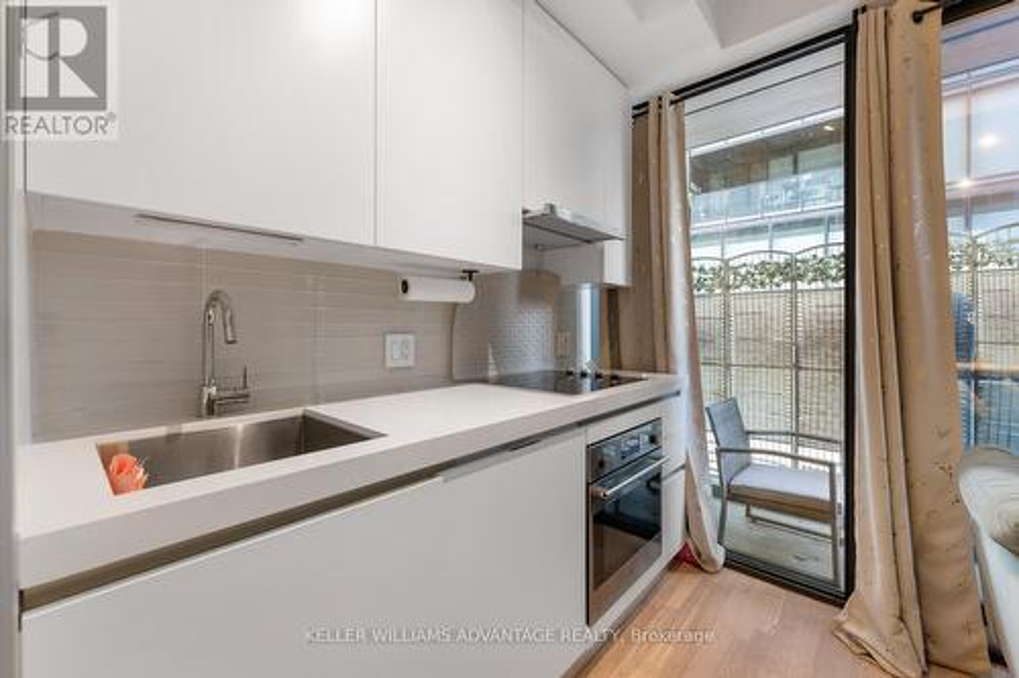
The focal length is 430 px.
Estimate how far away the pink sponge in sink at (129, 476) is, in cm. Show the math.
Endpoints: (125, 452), (125, 494)
Real size ≈ 7.1 cm
Size in pixels = 494 - 452 = 42 px
Depth = focal length × real size / size in pixels = 430 × 7.1 / 42 = 72.7 cm
